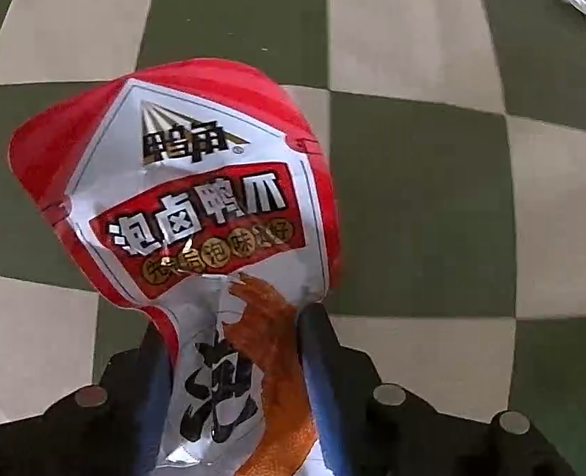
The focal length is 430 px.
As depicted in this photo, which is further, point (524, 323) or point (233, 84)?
point (524, 323)

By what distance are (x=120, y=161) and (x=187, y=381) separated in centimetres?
6.0

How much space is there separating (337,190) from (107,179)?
7.5 centimetres

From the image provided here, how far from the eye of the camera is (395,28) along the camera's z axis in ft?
0.500

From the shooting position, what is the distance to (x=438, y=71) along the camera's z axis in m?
0.151

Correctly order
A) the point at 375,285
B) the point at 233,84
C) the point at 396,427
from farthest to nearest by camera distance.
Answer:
the point at 375,285 > the point at 233,84 > the point at 396,427

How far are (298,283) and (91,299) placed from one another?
7.0 cm

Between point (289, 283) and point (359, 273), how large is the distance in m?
0.033

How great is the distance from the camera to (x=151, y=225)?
10.3 cm

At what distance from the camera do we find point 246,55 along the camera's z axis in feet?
0.476

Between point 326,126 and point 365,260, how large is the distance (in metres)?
0.048

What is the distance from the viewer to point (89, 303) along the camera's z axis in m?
0.128

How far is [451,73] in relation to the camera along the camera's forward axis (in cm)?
15.1

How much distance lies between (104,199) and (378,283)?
3.48 inches

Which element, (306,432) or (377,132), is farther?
(377,132)

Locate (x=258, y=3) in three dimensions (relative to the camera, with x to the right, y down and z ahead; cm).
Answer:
(-1.1, -9.3, 14.9)

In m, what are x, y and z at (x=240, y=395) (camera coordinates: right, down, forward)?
(-0.013, 0.042, 0.107)

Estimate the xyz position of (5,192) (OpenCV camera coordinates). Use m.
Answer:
(-0.106, -0.015, 0.130)

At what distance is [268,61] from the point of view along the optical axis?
0.477 ft

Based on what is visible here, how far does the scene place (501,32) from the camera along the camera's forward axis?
0.158 metres

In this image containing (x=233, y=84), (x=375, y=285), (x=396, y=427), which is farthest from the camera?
(x=375, y=285)

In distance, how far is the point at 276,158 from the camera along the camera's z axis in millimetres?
105

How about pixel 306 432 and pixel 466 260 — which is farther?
pixel 466 260
